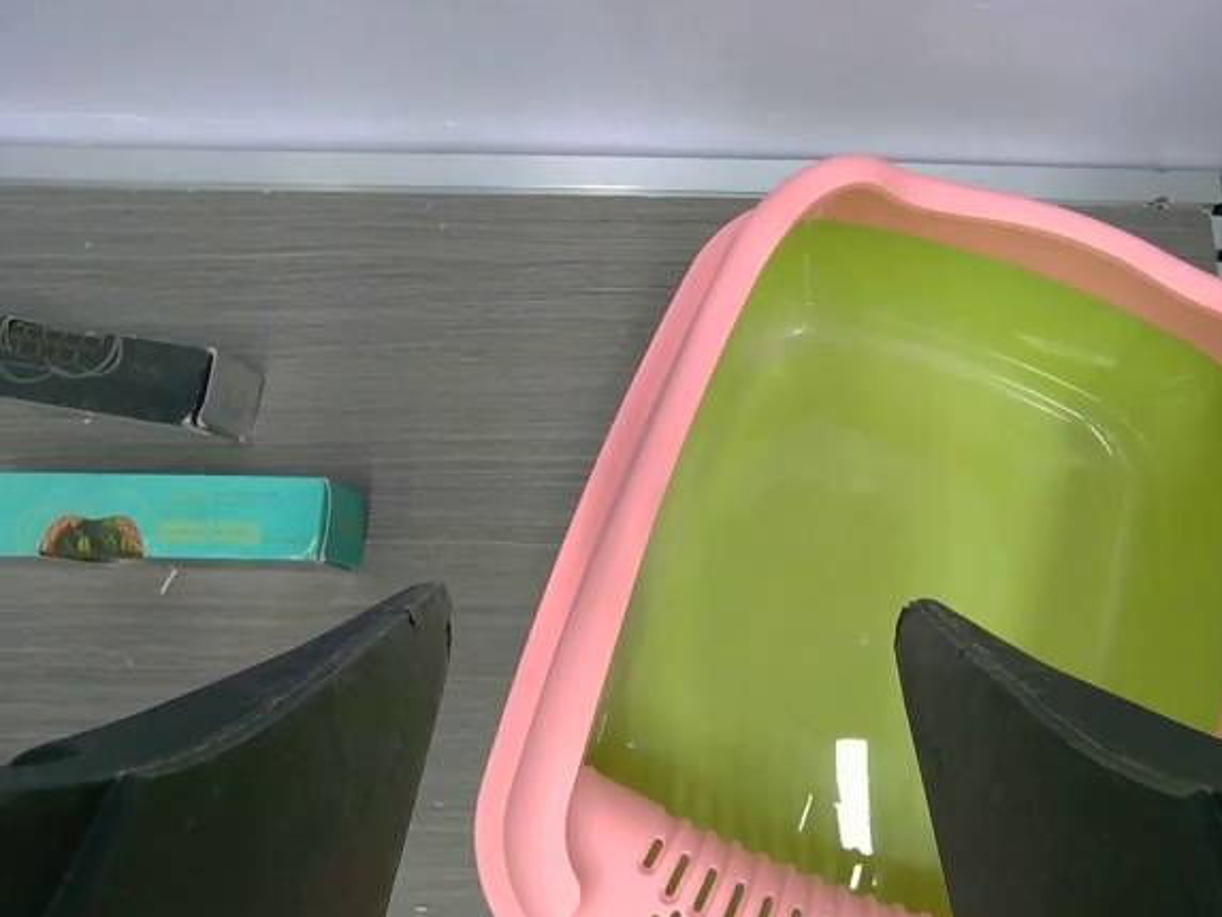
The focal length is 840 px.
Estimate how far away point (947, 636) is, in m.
0.123
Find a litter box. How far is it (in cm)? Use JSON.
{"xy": [918, 387], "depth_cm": 44.4}
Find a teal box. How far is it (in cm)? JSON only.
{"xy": [88, 519], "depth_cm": 38.5}
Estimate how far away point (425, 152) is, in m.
0.487
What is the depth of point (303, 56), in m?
0.429
